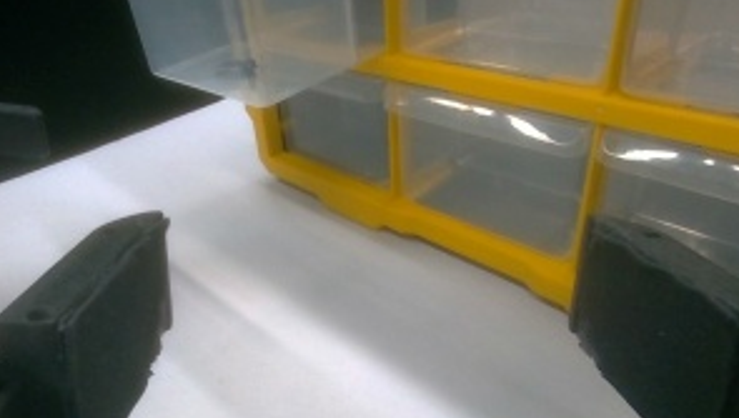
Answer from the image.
Query: Depth reading at the spot at column 78, row 98?
Result: 0.554 metres
Query: Check whether the distance from the camera to the spot at column 354, row 276 is below 0.6 metres.
Result: yes
Query: Is the spot at column 349, row 286 less than 0.2 metres away from where the picture was taken?
Result: no
Query: What's the camera depth reading for the spot at column 642, row 41?
Result: 0.229 metres
Query: How far into the scene is the spot at column 216, row 231, counting from the camera?
Result: 0.386 metres
Query: What's the depth to the spot at column 176, row 309?
Result: 0.317 metres
Query: How far off is the spot at column 364, row 166 from whoever took this picture?
Result: 0.381 metres
